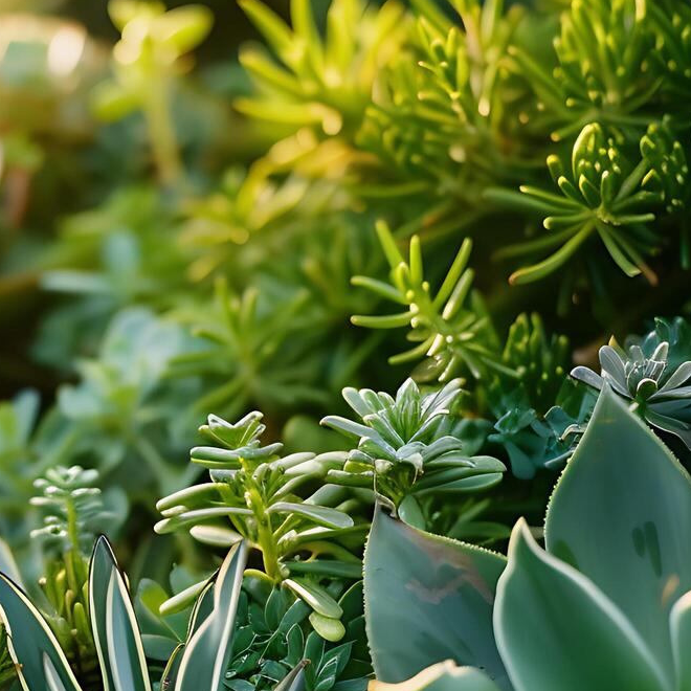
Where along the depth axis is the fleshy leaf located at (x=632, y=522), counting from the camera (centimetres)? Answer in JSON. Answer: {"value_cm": 46.5}
